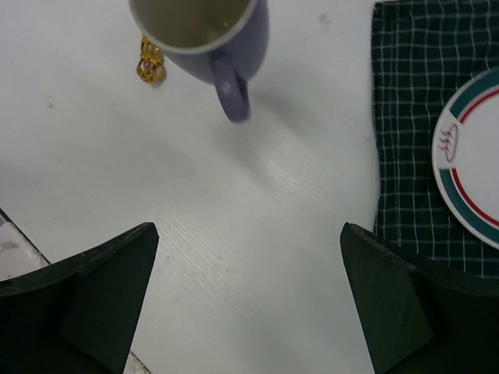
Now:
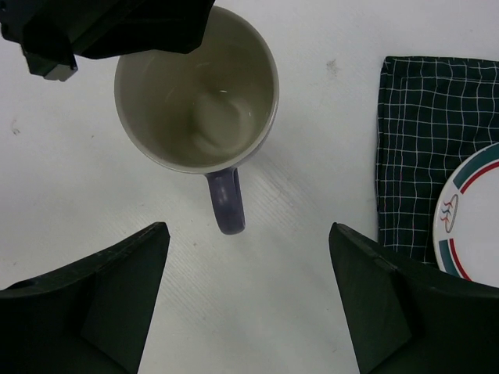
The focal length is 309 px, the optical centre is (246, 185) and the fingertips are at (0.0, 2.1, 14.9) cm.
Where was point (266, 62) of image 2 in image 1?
out of view
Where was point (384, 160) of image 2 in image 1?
[379, 98]
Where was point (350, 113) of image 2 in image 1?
[344, 59]
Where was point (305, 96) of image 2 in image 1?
[300, 49]
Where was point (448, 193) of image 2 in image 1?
[446, 122]
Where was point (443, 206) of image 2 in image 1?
[442, 135]
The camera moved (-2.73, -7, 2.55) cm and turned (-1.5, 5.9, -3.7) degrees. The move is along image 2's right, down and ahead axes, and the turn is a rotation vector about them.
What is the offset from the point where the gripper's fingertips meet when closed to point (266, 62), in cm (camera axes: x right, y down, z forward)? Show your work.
In image 1: out of view, so can't triangulate
Depth: about 15.7 cm
Right of the camera = (x - centre x) * depth / focal length = (266 - 246) * 15.7 / 309 = 1.0 cm
Down from the camera = (y - centre y) * depth / focal length = (62 - 185) * 15.7 / 309 = -6.2 cm
Offset = (right, down, depth) - fingertips = (1.0, -6.2, 15.7) - (0.0, 2.1, 14.9) = (1.0, -8.3, 0.8) cm
Between the fingers? no
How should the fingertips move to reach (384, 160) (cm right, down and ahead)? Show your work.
In image 1: (379, 98)
Lens distortion: small
Corrected for the turn = (379, 98) rotated by (1.5, -5.9, 3.7) degrees = (349, 100)
Shift in y = 100 - 160 = -60 px
Pixels from centre = 100 - 185 = -85 px
Depth = (focal length * move down - pixels from centre * move ahead) / shift = (309 * (-7) - (-85) * 2.55) / (-60) = (-2163 - (-216.75)) / (-60) = -1946.25 / (-60) = 32.4 cm
Right of the camera = (x - centre x) * depth / focal length = (384 - 246) * 32.4 / 309 = 14.5 cm
Down from the camera = (y - centre y) * depth / focal length = (160 - 185) * 32.4 / 309 = -2.6 cm
Offset = (right, down, depth) - fingertips = (14.5, -2.6, 32.4) - (0.0, 2.1, 14.9) = (14.5, -4.7, 17.5) cm
Between the fingers? no
